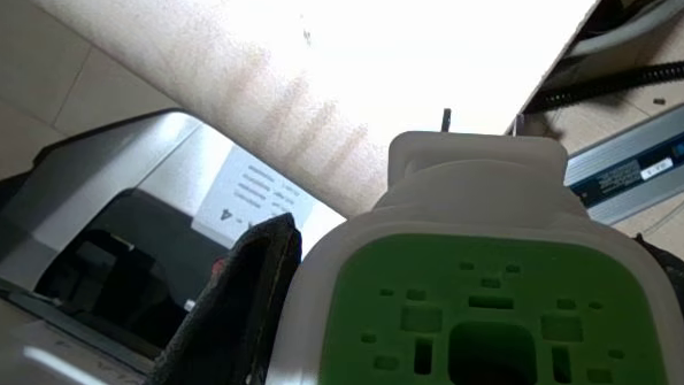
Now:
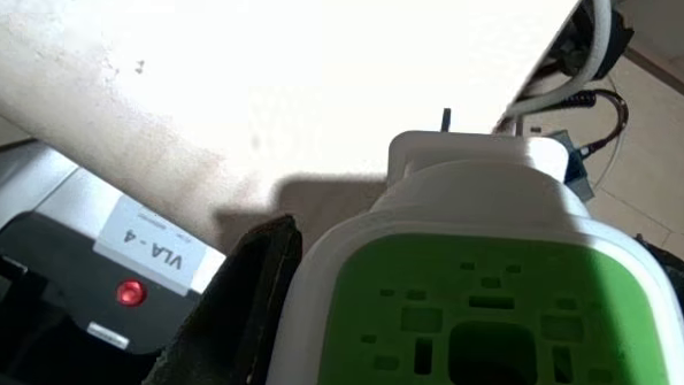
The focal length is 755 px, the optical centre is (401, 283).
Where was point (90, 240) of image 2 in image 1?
[188, 218]
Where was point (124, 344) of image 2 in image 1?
hidden
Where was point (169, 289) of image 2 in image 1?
hidden
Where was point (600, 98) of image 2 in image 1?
out of view
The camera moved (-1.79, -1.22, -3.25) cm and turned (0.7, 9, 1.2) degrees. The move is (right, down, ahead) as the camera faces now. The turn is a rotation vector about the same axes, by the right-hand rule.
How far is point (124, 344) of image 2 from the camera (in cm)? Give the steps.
Same point in image 1: hidden, so can't triangulate
Depth ≈ 72.9 cm
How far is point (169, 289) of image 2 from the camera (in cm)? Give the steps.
Same point in image 1: hidden, so can't triangulate
Depth ≈ 72.3 cm
